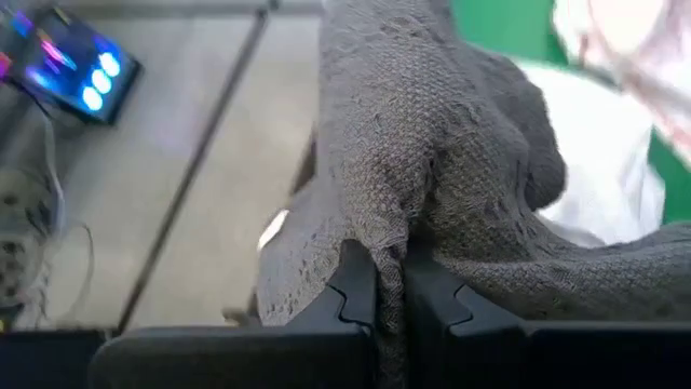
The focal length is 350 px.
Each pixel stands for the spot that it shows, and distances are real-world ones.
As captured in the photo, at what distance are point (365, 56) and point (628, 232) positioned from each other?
283 mm

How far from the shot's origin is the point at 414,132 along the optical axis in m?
0.097

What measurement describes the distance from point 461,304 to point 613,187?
1.012ft

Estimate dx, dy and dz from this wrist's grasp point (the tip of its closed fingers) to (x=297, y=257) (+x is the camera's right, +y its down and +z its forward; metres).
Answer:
(-0.029, 0.002, 0.016)

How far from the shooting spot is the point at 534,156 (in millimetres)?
126

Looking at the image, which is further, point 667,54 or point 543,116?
point 667,54

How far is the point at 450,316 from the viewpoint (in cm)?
6.1

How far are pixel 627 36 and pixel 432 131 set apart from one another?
34.9 cm

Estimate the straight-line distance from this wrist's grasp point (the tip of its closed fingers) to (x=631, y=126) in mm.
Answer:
344

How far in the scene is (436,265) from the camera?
0.281ft

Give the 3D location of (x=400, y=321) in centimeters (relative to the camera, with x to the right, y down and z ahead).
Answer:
(1.2, 2.9, 8.3)

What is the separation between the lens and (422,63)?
105 millimetres

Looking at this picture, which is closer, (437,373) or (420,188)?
(437,373)

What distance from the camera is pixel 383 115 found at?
0.102m

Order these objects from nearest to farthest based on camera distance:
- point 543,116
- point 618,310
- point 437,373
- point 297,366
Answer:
1. point 297,366
2. point 437,373
3. point 618,310
4. point 543,116

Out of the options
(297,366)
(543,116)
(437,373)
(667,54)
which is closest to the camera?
(297,366)

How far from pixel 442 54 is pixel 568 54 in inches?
14.50

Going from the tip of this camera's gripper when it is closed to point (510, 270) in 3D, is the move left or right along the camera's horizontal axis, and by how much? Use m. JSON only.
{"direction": "right", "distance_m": 0.034}

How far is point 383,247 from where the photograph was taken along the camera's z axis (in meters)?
0.093

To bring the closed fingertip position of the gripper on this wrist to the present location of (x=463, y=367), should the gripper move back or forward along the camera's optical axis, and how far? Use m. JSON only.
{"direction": "back", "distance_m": 0.060}

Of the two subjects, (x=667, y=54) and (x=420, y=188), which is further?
(x=667, y=54)

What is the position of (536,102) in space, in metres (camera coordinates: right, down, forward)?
(0.072, -0.037, 0.133)

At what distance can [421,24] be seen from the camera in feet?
0.371

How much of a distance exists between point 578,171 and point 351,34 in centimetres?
27.4

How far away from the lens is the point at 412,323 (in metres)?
0.075

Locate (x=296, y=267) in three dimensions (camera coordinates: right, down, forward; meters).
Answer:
(-0.019, 0.025, 0.125)

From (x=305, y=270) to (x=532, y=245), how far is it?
0.073 metres
